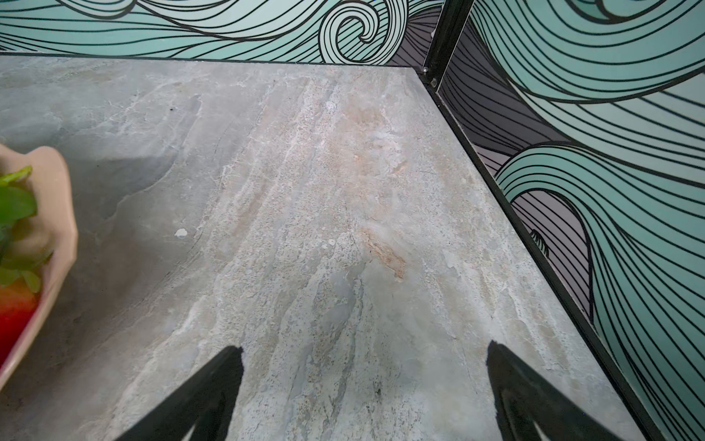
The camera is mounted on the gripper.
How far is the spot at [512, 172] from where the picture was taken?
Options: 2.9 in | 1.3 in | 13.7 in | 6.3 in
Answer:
13.7 in
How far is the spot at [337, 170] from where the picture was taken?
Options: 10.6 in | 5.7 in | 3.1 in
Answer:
10.6 in
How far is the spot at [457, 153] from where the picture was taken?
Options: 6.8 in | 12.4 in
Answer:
12.4 in
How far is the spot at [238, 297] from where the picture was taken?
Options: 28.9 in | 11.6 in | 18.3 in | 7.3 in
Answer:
7.3 in
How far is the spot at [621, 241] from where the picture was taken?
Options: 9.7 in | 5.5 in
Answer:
9.7 in
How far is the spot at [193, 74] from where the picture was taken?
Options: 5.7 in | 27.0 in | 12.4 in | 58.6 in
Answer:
12.4 in
